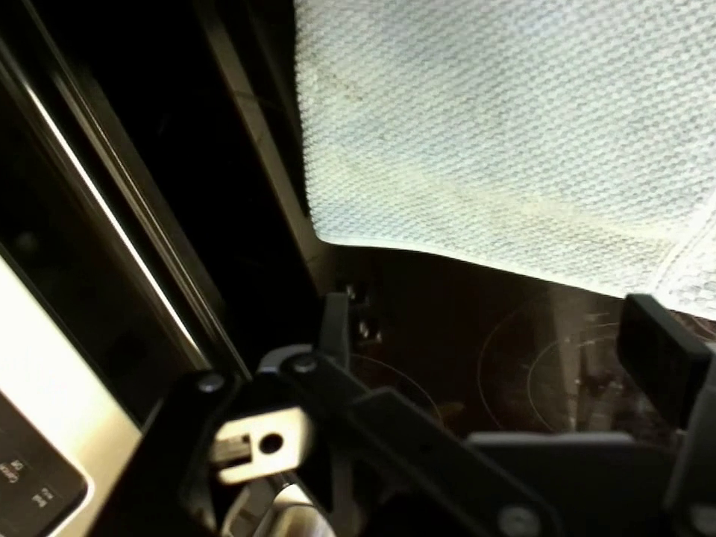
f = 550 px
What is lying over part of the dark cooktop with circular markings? A pale textured cloth
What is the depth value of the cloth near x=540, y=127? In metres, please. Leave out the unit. 0.286
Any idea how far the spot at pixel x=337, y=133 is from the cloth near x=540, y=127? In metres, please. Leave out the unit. 0.118
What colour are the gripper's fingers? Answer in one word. Black
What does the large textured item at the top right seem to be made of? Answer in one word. Fabric
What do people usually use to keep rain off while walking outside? An umbrella or raincoat
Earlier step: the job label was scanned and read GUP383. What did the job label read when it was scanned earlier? The job label read GUP383.
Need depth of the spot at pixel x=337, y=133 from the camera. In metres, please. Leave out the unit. 0.330
